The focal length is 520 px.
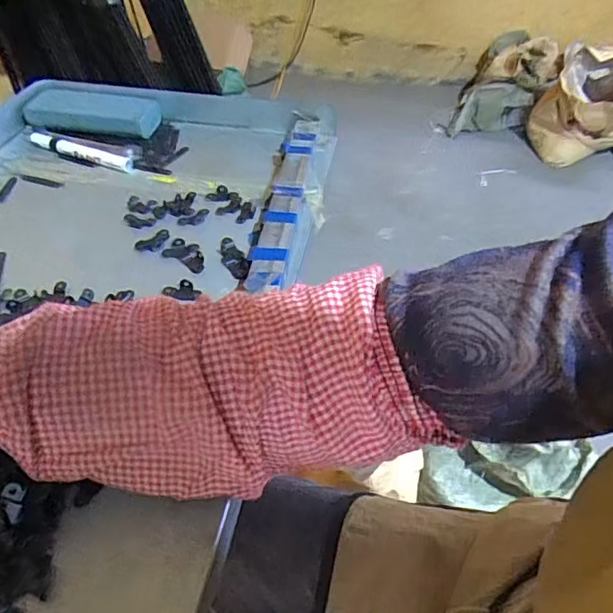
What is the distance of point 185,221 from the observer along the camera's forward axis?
525mm

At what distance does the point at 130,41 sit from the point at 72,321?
138.8cm

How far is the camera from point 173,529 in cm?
31.2

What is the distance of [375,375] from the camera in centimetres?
28.1

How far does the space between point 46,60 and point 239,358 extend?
1484 mm

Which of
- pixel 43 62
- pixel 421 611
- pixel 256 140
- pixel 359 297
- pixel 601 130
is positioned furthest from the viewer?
pixel 601 130

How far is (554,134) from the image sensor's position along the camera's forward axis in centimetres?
211.1

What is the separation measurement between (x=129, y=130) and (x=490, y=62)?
7.322 ft

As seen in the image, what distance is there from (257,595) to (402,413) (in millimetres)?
310

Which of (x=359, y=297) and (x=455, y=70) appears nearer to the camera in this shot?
(x=359, y=297)

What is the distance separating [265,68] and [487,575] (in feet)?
8.542

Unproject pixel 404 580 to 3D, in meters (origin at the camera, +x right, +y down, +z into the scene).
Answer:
(0.086, 0.241, 0.459)

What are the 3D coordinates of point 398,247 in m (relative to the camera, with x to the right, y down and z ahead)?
(0.317, -0.204, 1.788)

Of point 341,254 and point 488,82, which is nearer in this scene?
point 341,254

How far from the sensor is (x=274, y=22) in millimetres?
2369

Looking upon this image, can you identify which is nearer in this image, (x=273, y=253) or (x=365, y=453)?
(x=365, y=453)

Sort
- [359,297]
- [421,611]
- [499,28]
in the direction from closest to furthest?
[359,297], [421,611], [499,28]

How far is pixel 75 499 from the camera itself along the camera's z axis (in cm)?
32.2

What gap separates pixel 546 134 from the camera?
6.914 feet

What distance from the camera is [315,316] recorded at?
0.956ft

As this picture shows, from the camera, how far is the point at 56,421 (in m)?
0.280

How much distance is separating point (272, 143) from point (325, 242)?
103.7 cm

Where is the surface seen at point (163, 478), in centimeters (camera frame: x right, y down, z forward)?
(-8.2, 9.9, 29.9)
